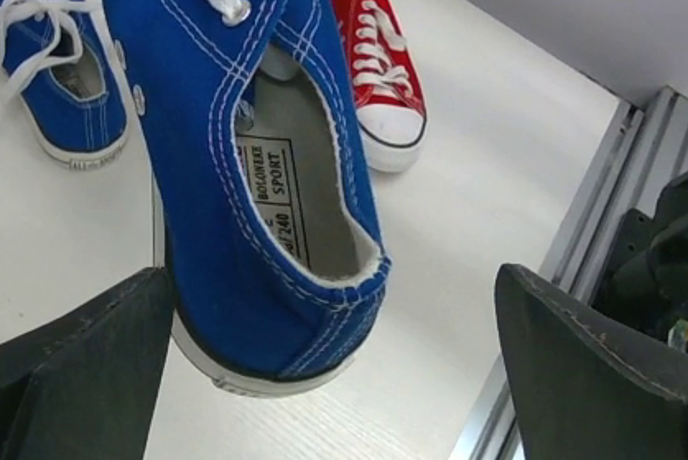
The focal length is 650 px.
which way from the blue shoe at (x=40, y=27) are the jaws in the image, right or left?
right
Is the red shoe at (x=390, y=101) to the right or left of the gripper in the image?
right
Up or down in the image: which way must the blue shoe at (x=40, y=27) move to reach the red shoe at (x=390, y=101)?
down
